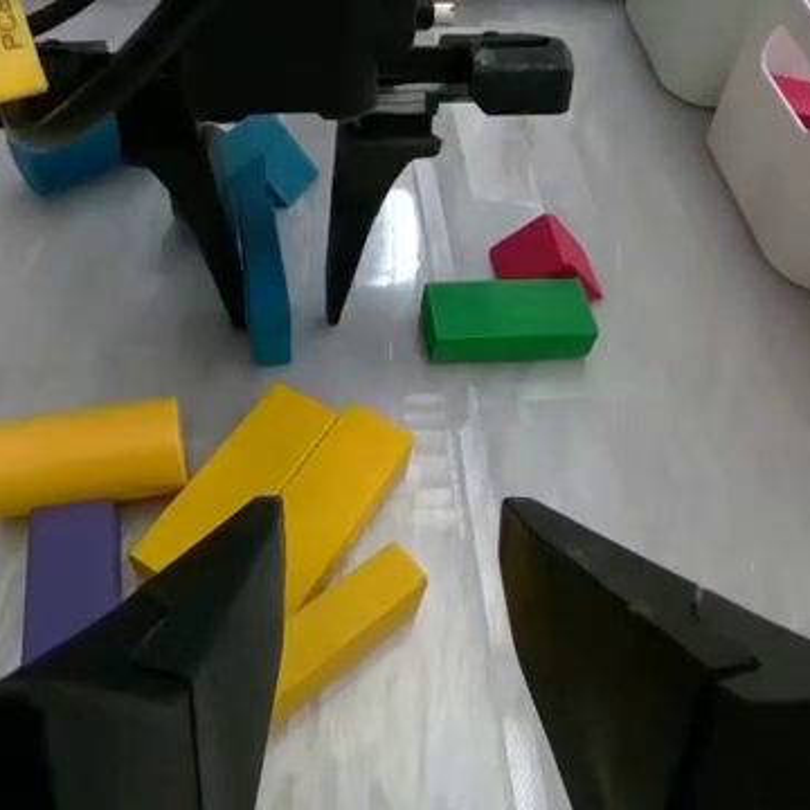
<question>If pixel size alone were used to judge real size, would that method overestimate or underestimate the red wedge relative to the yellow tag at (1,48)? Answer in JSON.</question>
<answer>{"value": "underestimate"}</answer>
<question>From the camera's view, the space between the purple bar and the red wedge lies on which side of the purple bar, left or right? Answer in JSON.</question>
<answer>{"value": "right"}</answer>
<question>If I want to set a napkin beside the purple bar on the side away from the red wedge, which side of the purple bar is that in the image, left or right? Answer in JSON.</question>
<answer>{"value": "left"}</answer>
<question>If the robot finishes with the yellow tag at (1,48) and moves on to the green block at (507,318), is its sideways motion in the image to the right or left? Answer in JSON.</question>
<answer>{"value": "right"}</answer>
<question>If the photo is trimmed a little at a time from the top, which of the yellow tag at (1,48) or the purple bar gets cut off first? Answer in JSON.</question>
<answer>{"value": "the yellow tag"}</answer>
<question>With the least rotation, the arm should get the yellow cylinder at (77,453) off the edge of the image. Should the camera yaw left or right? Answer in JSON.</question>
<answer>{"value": "right"}</answer>
